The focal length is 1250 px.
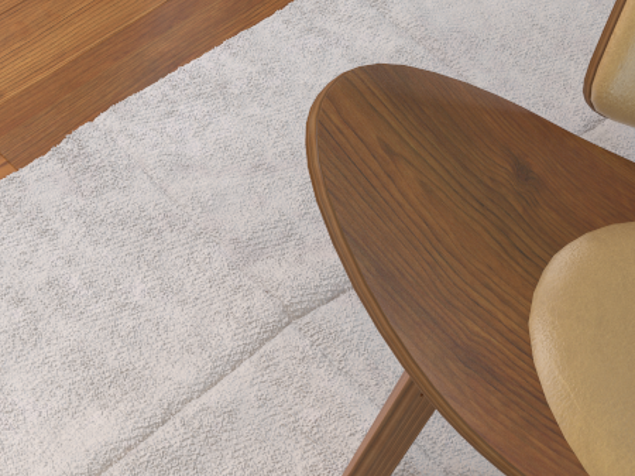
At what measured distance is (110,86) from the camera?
1.73 metres

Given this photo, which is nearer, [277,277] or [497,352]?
[497,352]

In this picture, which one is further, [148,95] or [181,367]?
[148,95]

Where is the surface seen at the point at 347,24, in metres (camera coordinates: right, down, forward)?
(0.04, -0.31, 1.79)

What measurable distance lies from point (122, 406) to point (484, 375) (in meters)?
0.56

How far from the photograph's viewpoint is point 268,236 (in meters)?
1.58

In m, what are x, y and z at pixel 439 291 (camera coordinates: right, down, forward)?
(0.10, 0.04, 1.02)

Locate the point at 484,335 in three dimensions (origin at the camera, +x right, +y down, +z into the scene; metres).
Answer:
(0.14, 0.08, 1.03)

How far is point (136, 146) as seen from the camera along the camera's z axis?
165cm

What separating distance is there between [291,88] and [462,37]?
0.26m

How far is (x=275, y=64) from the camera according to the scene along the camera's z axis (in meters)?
1.75

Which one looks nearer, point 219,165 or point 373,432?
point 373,432

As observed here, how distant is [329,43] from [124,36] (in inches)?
11.5

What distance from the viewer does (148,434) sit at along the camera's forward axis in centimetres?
141

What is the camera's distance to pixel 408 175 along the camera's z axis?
106 cm

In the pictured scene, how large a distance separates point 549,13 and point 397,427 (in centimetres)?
83

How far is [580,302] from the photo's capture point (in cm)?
109

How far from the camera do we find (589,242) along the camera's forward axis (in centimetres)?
116

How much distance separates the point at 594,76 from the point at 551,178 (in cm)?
12

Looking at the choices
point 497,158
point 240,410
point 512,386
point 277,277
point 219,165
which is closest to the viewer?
point 512,386

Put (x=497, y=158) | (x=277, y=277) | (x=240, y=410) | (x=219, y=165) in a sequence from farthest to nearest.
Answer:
(x=219, y=165), (x=277, y=277), (x=240, y=410), (x=497, y=158)

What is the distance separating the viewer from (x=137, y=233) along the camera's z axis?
1.58 meters

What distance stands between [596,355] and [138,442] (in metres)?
0.58
